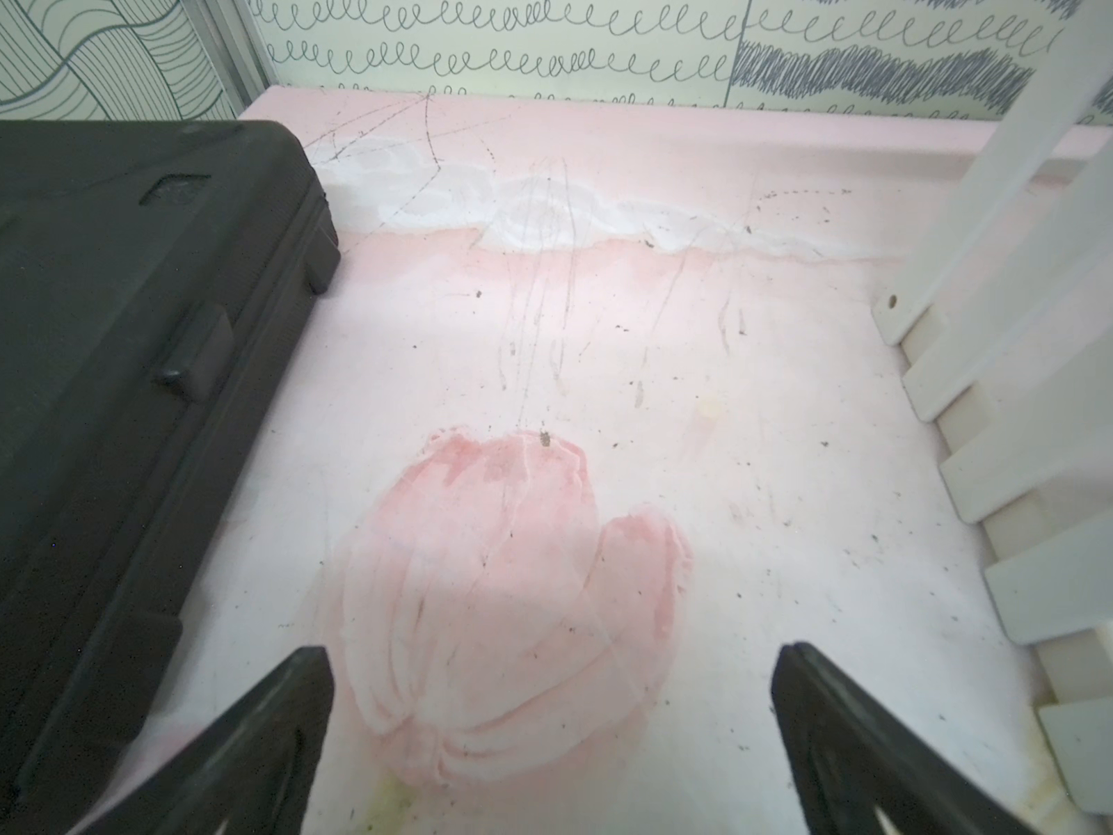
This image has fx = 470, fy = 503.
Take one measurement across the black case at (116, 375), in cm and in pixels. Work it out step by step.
Physical size ≈ 21.9 cm
Opposite edges: (116, 123), (116, 756)
Size in pixels = 756 − 123 = 633 px
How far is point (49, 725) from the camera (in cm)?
10.4
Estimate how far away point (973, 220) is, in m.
0.165
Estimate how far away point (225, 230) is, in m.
0.163
